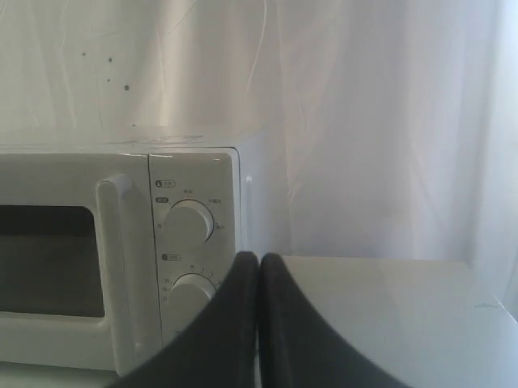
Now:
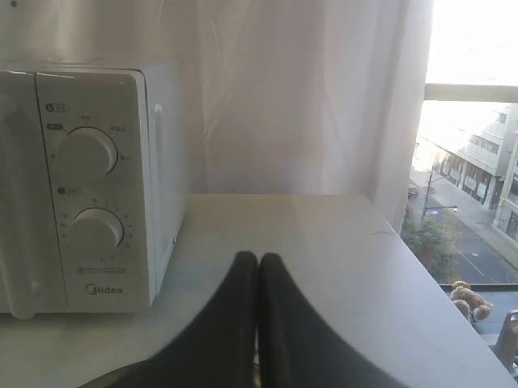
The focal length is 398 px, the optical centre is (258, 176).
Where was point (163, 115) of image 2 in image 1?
[252, 185]
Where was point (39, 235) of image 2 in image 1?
[143, 298]
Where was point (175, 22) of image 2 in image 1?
[262, 95]
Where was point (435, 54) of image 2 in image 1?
out of view
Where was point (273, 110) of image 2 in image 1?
[357, 172]
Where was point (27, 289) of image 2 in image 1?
[130, 349]
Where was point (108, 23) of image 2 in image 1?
[203, 100]
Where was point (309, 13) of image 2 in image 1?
[392, 78]
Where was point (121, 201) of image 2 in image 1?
[215, 268]
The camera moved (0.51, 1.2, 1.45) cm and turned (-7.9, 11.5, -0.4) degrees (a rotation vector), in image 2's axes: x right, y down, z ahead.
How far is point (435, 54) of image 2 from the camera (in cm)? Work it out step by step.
In image 1: out of view, so can't triangulate
Depth by eye ≈ 70.1 cm
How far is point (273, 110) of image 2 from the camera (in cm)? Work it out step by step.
In image 1: (357, 172)
Lens distortion: small
Corrected for the turn = (357, 172) rotated by (7.9, -11.5, 0.4) degrees = (276, 118)
Disparity in y = 118 − 110 = 8 px, too small to triangulate
Depth by eye ≈ 70.4 cm
